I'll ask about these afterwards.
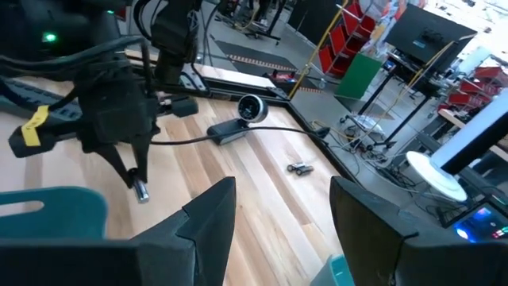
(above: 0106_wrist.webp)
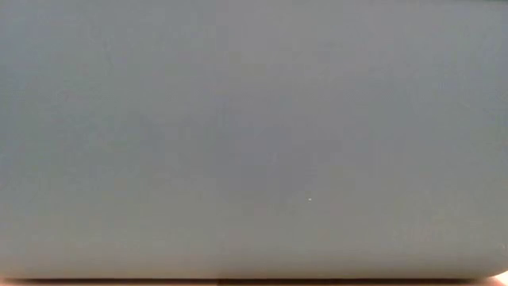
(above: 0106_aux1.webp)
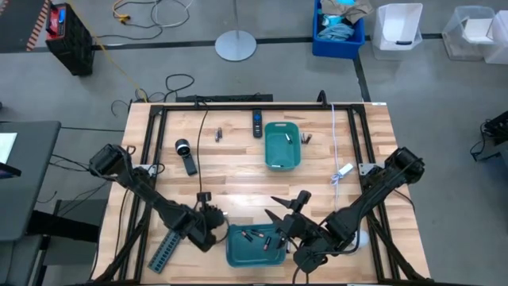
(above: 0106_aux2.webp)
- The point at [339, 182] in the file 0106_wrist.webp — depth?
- 9.3 centimeters.
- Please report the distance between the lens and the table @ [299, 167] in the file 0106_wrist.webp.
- 57.5 centimeters.
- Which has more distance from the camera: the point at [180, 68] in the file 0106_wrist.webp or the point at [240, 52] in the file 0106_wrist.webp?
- The point at [240, 52] in the file 0106_wrist.webp.
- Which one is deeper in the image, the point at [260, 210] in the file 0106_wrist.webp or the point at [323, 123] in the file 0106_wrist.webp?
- The point at [323, 123] in the file 0106_wrist.webp.
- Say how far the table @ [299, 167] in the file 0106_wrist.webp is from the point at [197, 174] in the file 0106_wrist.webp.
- 24.0 centimeters.
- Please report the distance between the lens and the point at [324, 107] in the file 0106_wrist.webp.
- 373.1 centimeters.
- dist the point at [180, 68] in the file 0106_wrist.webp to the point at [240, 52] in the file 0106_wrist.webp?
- 354.2 centimeters.
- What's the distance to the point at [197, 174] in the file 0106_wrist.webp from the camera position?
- 43.8 centimeters.
